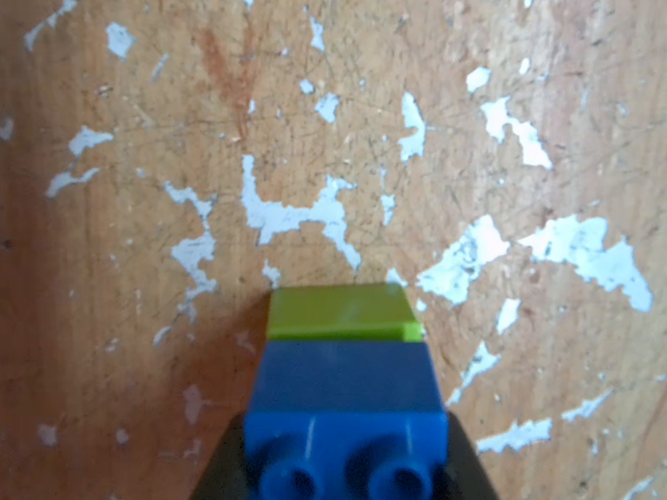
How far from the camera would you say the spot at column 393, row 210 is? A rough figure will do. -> I'd estimate 11 cm.
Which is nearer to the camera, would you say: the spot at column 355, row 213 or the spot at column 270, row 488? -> It's the spot at column 270, row 488.
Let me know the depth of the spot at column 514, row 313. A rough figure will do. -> Approximately 12 cm.
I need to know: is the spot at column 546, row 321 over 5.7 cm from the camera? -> Yep
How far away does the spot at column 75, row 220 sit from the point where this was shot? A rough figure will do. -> It's about 11 cm away.
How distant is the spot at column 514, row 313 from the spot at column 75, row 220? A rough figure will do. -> Somewhere around 11 cm.
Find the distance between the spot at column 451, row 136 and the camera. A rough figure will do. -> 11 cm.
